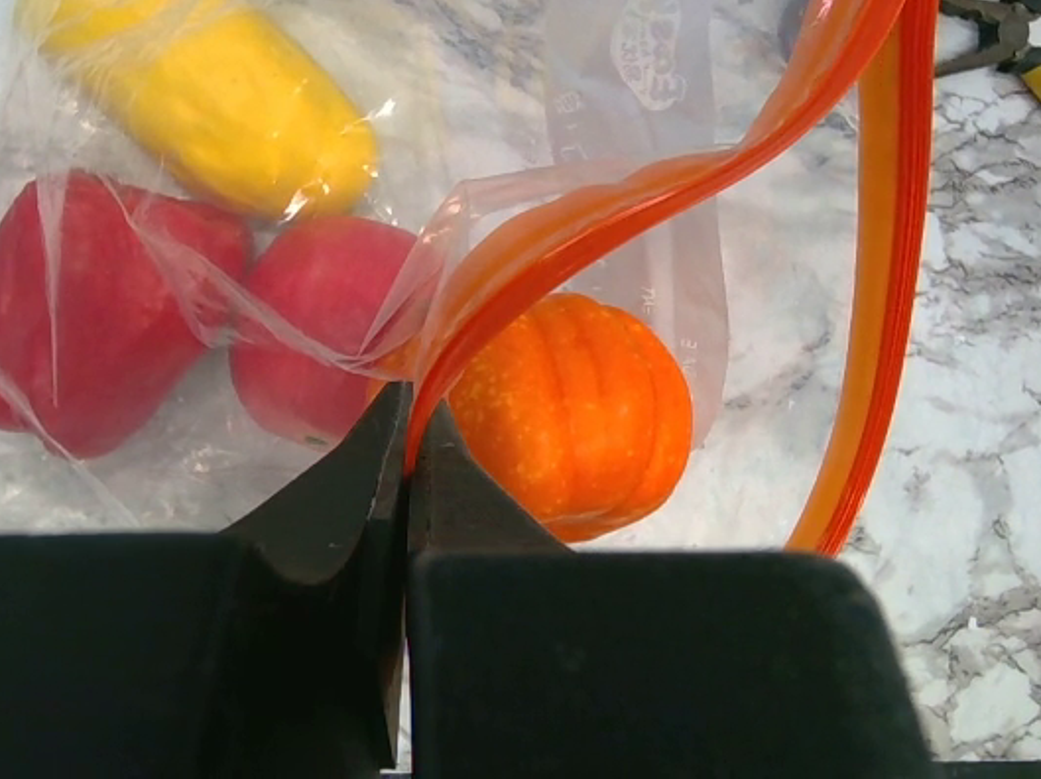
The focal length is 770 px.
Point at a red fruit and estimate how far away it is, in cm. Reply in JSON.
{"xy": [109, 272], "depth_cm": 22.2}
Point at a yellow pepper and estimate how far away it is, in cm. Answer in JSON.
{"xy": [209, 85], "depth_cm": 24.4}
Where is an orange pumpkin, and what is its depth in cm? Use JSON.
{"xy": [571, 406], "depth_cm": 16.4}
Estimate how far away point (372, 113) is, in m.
0.300
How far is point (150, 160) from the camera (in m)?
0.254
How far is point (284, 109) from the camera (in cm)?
25.4
